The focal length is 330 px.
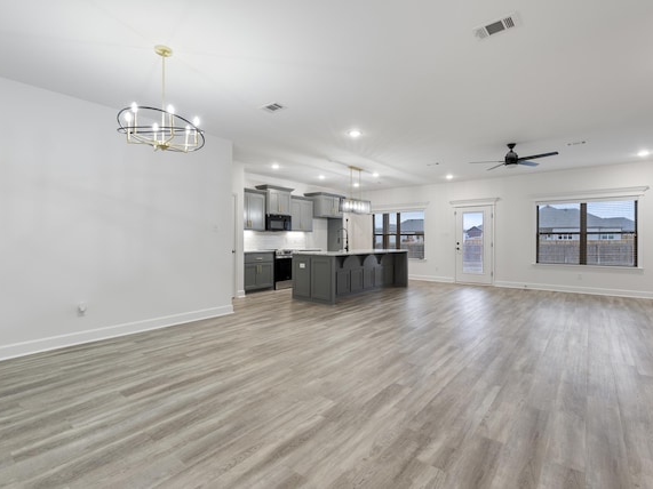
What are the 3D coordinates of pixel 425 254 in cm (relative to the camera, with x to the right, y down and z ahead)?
(297, 29, 969)

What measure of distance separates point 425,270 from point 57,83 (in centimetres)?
884

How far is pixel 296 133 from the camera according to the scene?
16.6ft

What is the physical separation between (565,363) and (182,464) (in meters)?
3.45

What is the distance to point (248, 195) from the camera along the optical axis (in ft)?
25.1

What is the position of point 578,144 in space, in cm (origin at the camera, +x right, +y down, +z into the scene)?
(431, -172, 550)

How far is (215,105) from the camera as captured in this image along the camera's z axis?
4.05 m

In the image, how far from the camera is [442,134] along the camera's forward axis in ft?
16.6

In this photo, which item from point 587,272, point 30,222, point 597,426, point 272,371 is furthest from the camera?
point 587,272

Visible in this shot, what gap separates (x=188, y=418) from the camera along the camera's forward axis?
2.27m

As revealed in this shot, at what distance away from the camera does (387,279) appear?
8297 millimetres

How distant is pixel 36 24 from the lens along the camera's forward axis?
2.59 meters

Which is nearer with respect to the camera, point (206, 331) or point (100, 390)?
point (100, 390)

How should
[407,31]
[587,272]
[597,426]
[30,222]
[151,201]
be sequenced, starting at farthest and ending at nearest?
[587,272]
[151,201]
[30,222]
[407,31]
[597,426]

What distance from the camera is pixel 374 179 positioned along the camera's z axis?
890 cm

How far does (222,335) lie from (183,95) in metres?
2.92

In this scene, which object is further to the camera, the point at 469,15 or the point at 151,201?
the point at 151,201

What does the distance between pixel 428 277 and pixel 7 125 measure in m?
9.11

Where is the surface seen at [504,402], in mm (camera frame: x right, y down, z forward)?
(1353, 1200, 2445)

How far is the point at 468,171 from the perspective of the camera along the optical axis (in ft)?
25.6

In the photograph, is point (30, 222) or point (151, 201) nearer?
point (30, 222)

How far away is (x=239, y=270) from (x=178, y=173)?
9.17ft

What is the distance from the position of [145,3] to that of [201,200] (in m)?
3.01
